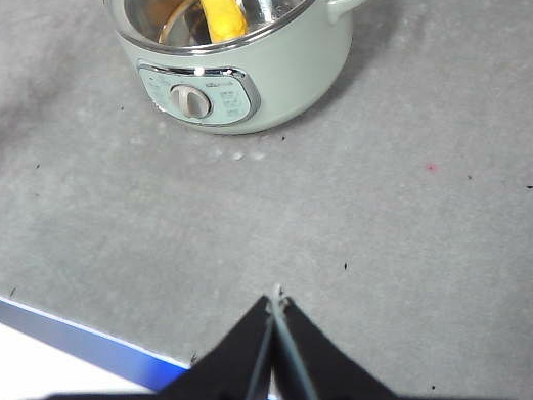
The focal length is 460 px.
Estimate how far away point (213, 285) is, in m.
0.448
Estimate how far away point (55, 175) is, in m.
0.547
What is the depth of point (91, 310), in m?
0.460
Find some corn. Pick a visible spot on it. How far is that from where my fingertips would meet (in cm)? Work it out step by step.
Where the fingertips would meet: at (278, 305), depth: about 13.4 cm
Corn: at (219, 6), depth: about 48.9 cm
Forward = object depth - fingertip depth = 48.9 - 13.4 = 35.5 cm
Right of the fingertips: about -6.3 cm
Down from the fingertips: about -24.8 cm
Straight-line distance = sqrt(forward^2 + right^2 + down^2) = sqrt(35.5^2 + (-6.3)^2 + (-24.8)^2) = 43.8 cm
